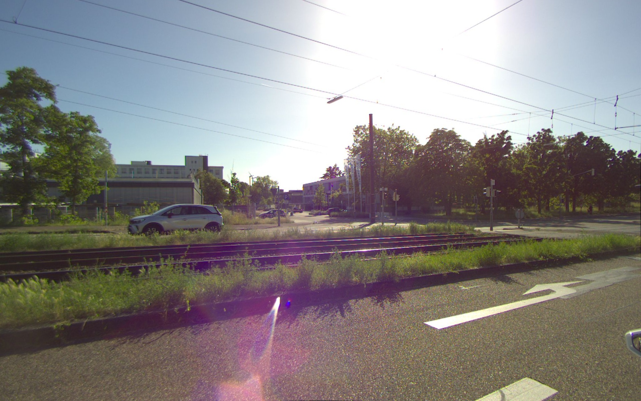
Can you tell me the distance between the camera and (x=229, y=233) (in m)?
12.8

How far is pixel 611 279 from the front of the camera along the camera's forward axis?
6703 millimetres

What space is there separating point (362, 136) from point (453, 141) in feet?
78.6

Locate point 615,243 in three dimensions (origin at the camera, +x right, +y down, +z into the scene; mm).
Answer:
(10152, 1345, 11398)

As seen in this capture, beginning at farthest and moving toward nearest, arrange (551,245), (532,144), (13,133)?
(532,144)
(13,133)
(551,245)

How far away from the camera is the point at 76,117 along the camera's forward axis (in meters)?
23.3

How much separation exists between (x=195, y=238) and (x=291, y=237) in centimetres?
369

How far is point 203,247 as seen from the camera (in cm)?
1090

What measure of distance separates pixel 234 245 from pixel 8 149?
21.3 metres

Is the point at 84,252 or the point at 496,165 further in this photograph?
the point at 496,165

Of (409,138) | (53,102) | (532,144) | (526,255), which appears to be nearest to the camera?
(526,255)

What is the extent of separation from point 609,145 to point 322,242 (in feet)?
256

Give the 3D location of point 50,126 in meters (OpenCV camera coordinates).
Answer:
(-17.21, -4.63, 20.77)

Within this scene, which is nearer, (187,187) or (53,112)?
(53,112)

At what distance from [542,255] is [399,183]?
50.6 meters

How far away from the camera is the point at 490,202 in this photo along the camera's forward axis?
186 ft

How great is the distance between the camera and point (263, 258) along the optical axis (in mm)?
8784

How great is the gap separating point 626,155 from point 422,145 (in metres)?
55.6

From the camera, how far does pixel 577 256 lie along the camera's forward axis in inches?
375

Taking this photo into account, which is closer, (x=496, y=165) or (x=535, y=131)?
(x=496, y=165)

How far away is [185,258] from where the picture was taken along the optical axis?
8.42 metres

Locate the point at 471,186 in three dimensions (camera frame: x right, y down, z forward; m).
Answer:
(20.62, -2.23, 45.59)

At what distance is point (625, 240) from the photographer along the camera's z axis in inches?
472
